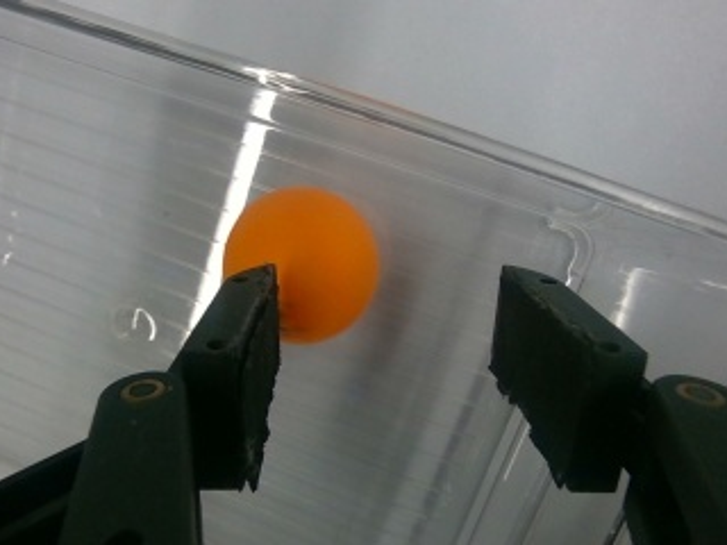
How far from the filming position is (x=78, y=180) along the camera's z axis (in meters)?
0.164

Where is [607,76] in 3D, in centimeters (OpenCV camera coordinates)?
(6.8, -5.5, 14.0)

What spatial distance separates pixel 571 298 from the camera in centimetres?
8.9

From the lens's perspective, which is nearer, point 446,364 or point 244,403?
point 244,403

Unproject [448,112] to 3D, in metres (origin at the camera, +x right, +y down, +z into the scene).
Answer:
(0.025, -0.047, 0.147)

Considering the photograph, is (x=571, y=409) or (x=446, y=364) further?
(x=446, y=364)

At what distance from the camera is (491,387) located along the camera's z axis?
15.7 centimetres

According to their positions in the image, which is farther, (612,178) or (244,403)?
(612,178)

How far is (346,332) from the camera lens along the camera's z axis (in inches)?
6.31

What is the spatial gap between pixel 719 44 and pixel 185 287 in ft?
0.564

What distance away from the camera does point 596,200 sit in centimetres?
14.5

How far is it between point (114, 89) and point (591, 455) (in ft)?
0.548

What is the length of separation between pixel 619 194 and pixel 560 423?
0.091m

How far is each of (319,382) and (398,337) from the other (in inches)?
1.23

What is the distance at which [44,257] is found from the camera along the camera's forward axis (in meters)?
0.170

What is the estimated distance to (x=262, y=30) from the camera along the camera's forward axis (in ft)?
0.493

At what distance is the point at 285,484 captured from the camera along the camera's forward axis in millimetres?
172
